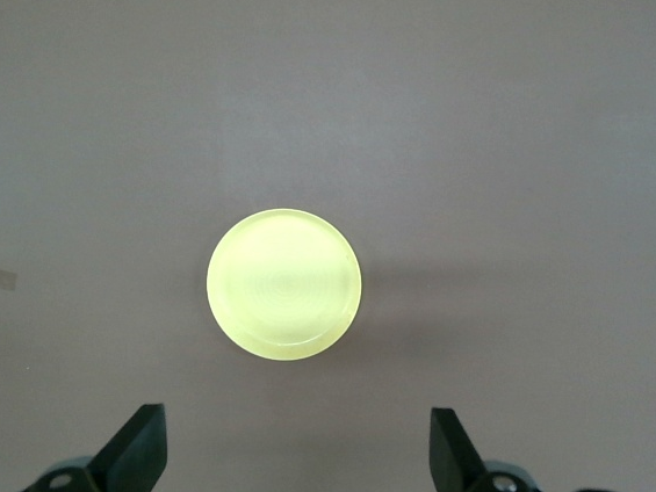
| the surface at (108, 183) / the surface at (13, 59) distance | 17.9 centimeters. |
| distance camera to the surface at (124, 204) | 54.8 centimeters. |
| the surface at (108, 183) observed depth | 54.5 centimeters. |
| the surface at (571, 38) observed depth | 52.6 centimeters. |
| the surface at (260, 94) z distance from camera | 53.4 centimeters. |
| measured depth of the surface at (13, 59) | 53.1 centimeters. |
